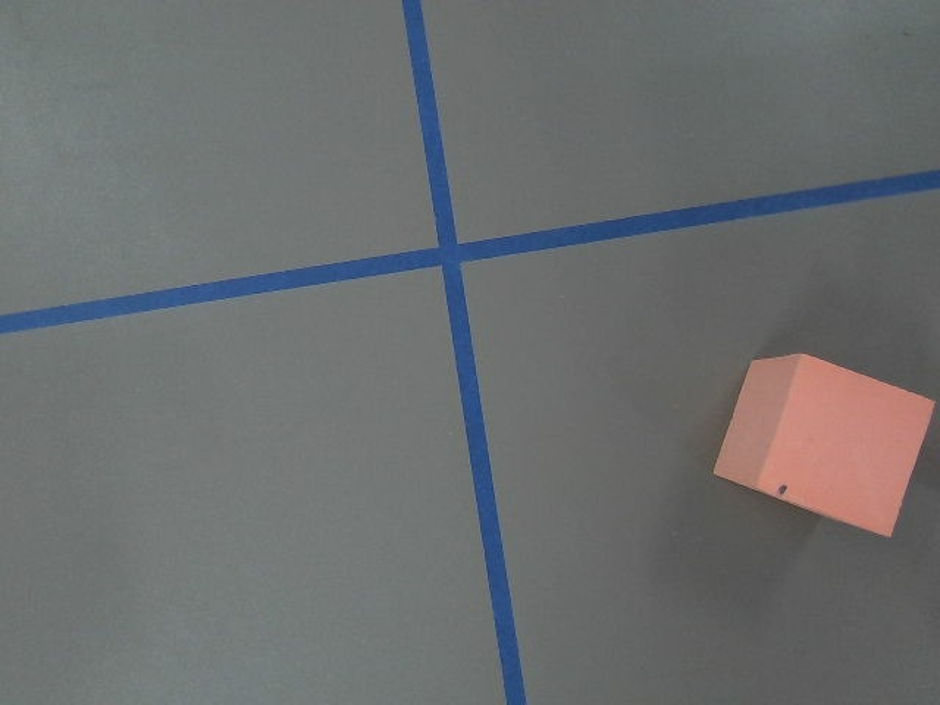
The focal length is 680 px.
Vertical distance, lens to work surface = 35.9 cm
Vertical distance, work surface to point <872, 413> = 6.2 cm
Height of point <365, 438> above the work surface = 0.0 cm
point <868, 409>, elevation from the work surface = 6.2 cm
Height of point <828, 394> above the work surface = 6.1 cm
